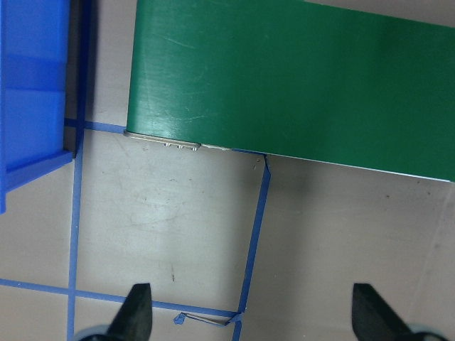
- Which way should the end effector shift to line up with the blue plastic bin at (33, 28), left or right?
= left
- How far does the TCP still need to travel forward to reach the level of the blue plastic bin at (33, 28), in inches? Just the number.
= 6.7
